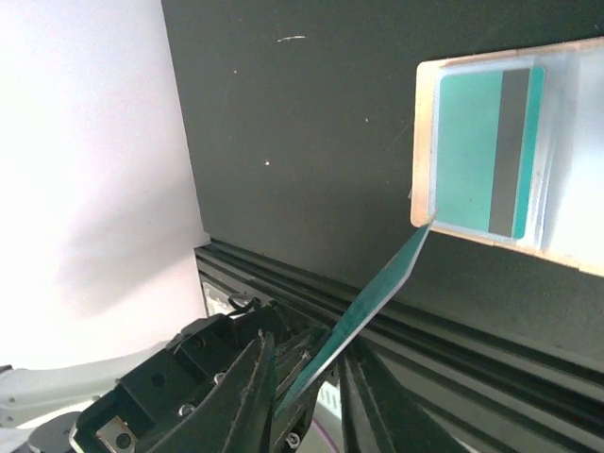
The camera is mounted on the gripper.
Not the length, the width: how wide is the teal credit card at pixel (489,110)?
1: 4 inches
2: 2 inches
2
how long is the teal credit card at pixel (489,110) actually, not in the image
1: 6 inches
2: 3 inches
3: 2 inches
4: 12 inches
2
